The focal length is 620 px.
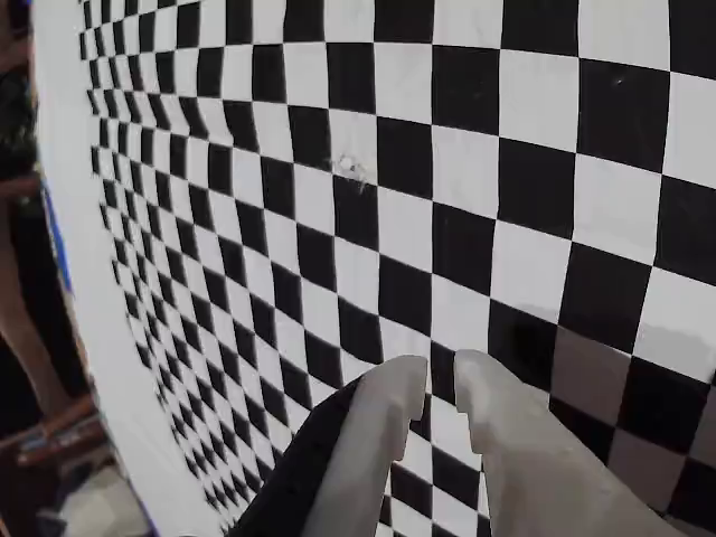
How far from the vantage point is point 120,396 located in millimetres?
509

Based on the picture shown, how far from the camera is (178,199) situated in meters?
0.267

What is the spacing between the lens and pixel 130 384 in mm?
460

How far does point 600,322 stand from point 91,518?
4.424 feet

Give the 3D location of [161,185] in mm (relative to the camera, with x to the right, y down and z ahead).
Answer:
(-117, -39, 276)

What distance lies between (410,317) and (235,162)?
0.308 ft

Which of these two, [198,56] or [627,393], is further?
[198,56]

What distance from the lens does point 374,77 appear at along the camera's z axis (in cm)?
15.6

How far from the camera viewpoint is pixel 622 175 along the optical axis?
115mm

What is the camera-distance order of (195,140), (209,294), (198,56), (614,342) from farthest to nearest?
(209,294)
(195,140)
(198,56)
(614,342)

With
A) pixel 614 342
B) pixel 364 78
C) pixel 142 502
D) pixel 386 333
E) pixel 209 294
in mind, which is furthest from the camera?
pixel 142 502

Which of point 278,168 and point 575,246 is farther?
point 278,168

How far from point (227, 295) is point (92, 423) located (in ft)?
3.714

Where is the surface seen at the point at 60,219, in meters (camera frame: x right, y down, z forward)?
(-0.320, -0.042, 0.490)

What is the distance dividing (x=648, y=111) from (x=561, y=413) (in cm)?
7.8

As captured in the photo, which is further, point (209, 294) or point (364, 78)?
point (209, 294)

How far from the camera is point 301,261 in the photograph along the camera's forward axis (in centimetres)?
20.7

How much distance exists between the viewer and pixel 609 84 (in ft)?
0.364

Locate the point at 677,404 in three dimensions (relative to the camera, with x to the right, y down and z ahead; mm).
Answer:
(61, 31, 121)

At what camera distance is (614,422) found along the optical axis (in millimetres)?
134

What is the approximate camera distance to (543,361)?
0.478 feet

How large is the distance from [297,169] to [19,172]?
2.951 ft

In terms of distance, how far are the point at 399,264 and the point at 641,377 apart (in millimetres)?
75
